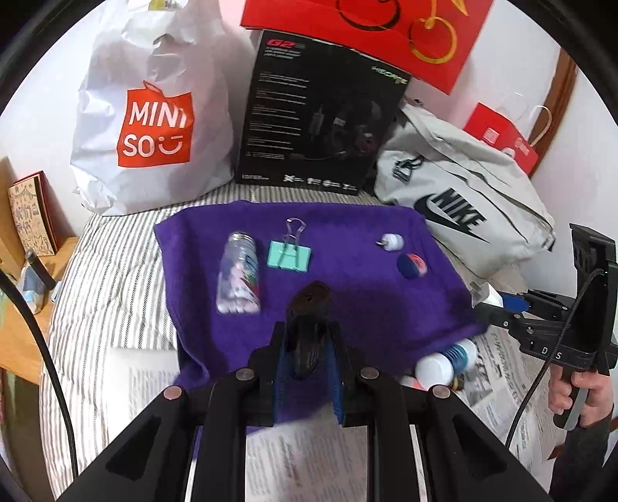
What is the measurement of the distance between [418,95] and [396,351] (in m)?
0.44

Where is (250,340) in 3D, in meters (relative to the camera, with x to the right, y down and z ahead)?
(-0.048, 0.063, 0.196)

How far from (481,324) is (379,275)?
15.1 cm

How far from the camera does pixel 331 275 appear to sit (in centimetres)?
26.4

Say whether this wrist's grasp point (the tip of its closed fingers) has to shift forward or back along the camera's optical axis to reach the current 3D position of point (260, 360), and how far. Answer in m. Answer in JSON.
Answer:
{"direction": "back", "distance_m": 0.046}

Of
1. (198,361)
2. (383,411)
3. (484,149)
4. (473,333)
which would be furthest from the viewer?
(484,149)

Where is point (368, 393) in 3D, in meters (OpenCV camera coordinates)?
(0.021, 0.042, 0.069)

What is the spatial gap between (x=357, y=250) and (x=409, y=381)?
0.17 meters

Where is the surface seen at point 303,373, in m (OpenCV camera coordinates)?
(-0.001, 0.052, 0.109)

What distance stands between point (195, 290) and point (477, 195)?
41.4 centimetres

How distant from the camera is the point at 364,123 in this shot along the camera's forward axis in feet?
0.94

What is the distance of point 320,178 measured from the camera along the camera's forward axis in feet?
1.17

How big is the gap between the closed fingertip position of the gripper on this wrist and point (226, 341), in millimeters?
94

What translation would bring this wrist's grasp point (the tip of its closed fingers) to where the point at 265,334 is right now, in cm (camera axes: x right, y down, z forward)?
(-3.6, 2.4, 7.3)

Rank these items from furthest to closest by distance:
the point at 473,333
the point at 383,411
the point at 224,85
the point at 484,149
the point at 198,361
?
the point at 484,149, the point at 473,333, the point at 224,85, the point at 198,361, the point at 383,411

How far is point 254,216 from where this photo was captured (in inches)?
10.20

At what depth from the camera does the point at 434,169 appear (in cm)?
32.6

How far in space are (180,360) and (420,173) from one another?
40.0 centimetres

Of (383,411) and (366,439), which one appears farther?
(366,439)

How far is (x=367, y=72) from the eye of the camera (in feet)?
0.72

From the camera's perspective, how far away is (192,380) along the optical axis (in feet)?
0.45

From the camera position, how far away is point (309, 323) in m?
0.11

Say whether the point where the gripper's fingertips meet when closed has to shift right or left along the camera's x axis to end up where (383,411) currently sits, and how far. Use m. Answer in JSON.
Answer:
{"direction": "right", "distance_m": 0.022}

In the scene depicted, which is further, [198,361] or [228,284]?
[228,284]

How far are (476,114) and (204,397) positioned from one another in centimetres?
61.6

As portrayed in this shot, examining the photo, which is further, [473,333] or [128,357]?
[473,333]

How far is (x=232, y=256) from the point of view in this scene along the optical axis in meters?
0.21
